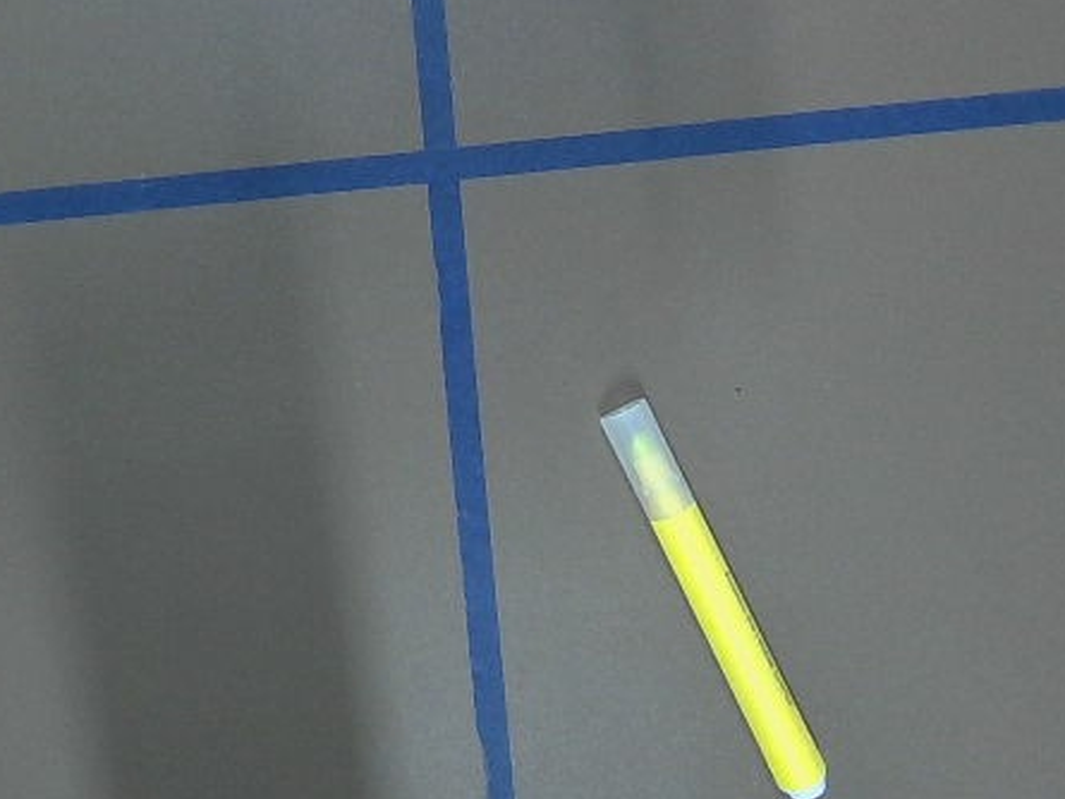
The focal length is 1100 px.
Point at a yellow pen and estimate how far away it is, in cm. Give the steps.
Pixel: (767, 704)
Endpoints: (621, 407), (813, 798)
Size in pixels = √((813 - 621)² + (798 - 407)²) = 436 px
True size ≈ 13.6 cm
Depth = focal length × true size / size in pixels = 1100 × 13.6 / 436 = 34.3 cm
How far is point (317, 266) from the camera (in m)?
0.349
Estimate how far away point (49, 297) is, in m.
0.352
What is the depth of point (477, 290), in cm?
34.8
